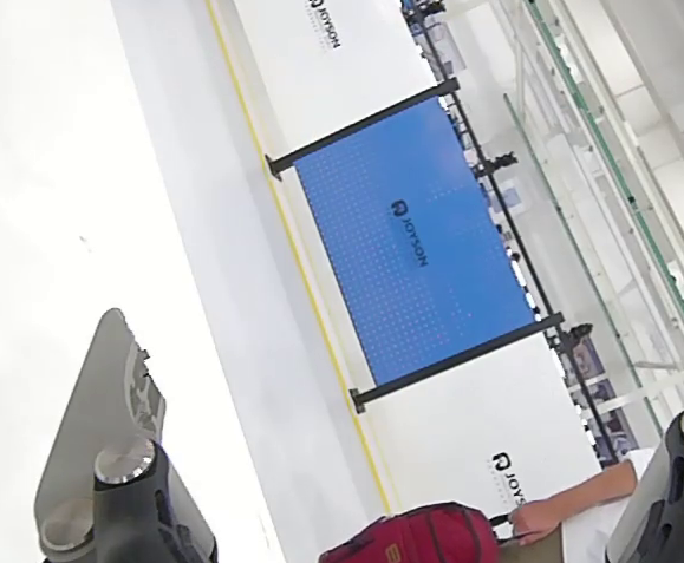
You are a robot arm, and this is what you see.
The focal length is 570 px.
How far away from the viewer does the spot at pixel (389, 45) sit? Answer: 310.9 centimetres
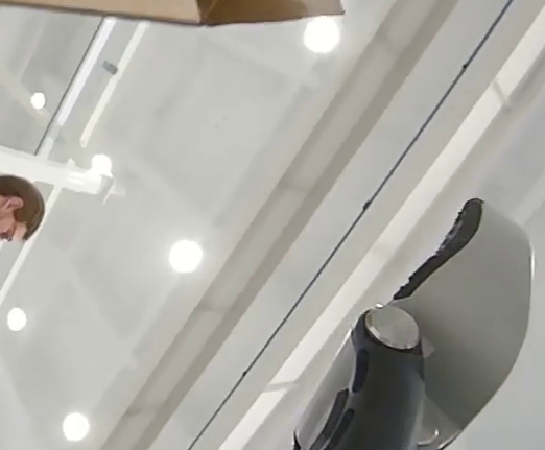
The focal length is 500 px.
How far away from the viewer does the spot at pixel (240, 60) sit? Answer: 372.7 centimetres
